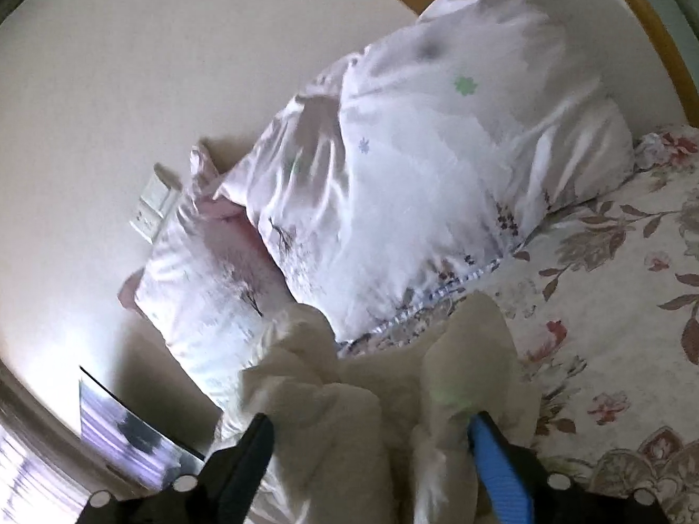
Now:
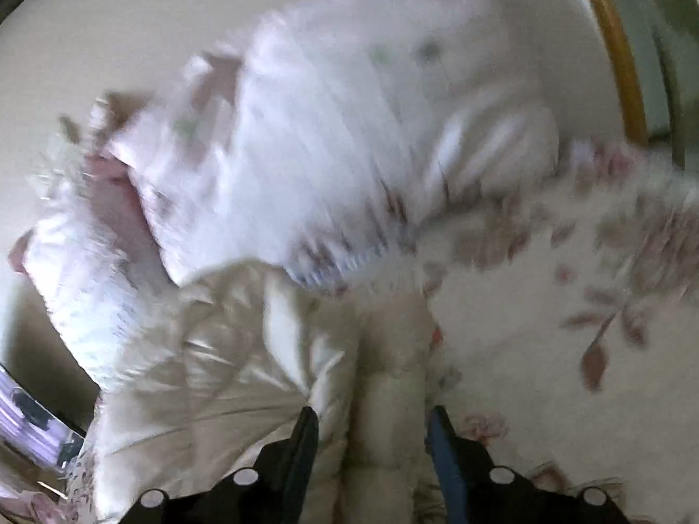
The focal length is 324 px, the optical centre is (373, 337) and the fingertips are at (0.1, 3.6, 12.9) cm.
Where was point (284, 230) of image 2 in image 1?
[409, 251]
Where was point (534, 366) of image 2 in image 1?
[645, 346]
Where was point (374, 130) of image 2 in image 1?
[474, 151]
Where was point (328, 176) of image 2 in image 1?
[442, 197]
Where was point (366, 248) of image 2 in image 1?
[485, 260]
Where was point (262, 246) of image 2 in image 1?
[390, 267]
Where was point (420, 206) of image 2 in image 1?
[526, 216]
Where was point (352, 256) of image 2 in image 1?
[473, 269]
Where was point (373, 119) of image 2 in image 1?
[472, 141]
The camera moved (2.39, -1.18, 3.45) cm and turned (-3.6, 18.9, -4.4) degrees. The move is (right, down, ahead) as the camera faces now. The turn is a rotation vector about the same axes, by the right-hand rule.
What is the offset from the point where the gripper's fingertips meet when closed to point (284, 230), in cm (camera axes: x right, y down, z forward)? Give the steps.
Match in image 1: (409, 251)
Lens distortion: too large to triangulate
Estimated depth ≈ 31.4 cm
Right of the camera ≈ -9.2 cm
Down from the camera ≈ -11.0 cm
Offset = (right, down, depth) - fingertips = (-9.2, -11.0, 31.4) - (0.1, 3.6, 12.9) = (-9.3, -14.6, 18.5) cm
Between the fingers? no
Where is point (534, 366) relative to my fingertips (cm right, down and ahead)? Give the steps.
Match in image 1: (645, 346)
Lens distortion: too large to triangulate
Estimated depth ≈ 18.6 cm
Right of the camera ≈ 10.2 cm
Down from the camera ≈ 1.9 cm
Offset = (right, down, depth) - fingertips = (10.2, 1.9, 18.6) - (0.1, 3.6, 12.9) = (10.1, -1.7, 5.7) cm
Between the fingers? no
